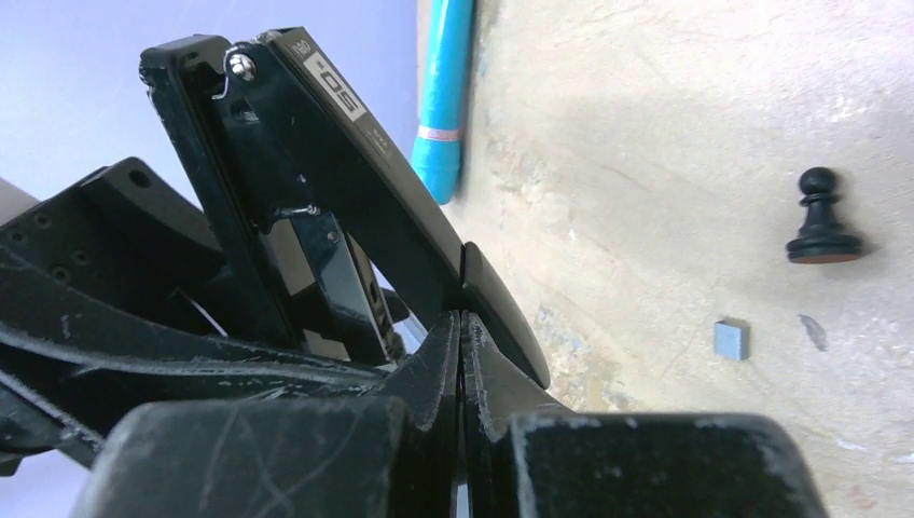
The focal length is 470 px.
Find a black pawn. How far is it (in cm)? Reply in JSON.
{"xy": [824, 245], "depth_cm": 15.3}
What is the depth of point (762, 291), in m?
0.190
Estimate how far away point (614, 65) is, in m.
0.248
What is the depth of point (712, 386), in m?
0.216
